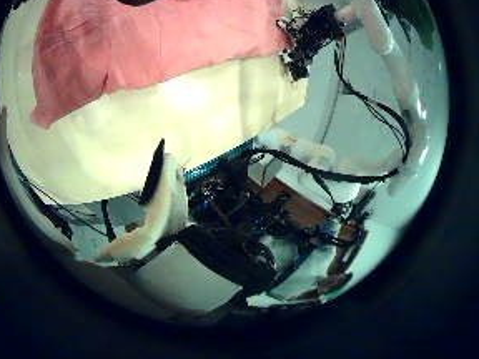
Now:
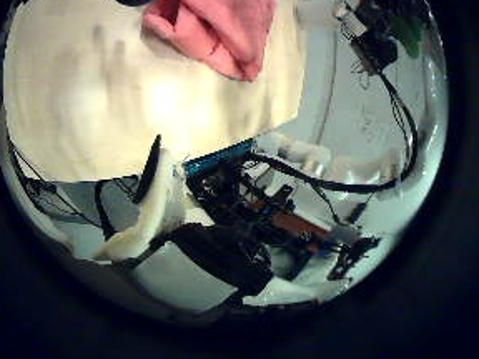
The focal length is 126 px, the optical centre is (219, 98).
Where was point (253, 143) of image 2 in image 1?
[256, 141]
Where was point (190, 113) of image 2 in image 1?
[174, 135]
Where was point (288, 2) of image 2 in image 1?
out of view
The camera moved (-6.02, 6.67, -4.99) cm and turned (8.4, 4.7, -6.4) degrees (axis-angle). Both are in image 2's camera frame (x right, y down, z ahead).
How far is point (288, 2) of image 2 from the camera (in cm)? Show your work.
In image 1: out of view, so can't triangulate
Estimated depth ≈ 45.0 cm
